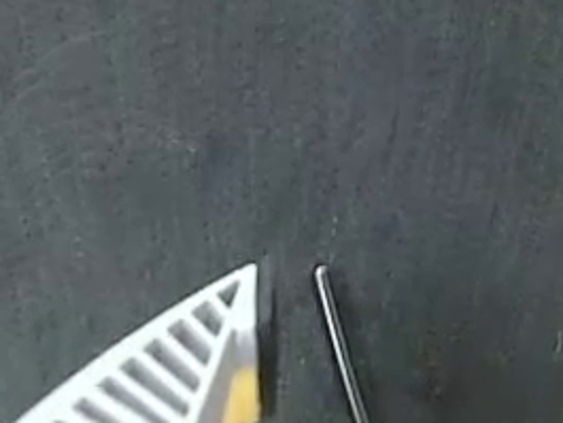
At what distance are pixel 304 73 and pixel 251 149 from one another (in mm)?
18

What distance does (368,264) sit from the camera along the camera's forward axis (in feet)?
0.581

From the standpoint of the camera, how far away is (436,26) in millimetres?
185

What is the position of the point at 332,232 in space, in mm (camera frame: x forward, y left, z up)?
(178, -9, -4)

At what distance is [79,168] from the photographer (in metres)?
0.178

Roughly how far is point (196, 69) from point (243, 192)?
0.083ft

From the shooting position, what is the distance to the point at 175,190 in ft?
0.584

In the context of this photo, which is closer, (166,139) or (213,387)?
(213,387)

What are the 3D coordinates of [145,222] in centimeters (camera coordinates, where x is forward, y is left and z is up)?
(17.7, 2.5, -0.2)

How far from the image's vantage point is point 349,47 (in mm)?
184

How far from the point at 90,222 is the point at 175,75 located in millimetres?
31

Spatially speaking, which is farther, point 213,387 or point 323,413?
point 323,413

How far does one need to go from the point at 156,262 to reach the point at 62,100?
0.035m

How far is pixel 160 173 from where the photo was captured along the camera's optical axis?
178mm

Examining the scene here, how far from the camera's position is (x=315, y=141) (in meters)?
0.180

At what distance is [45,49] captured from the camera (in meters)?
0.181
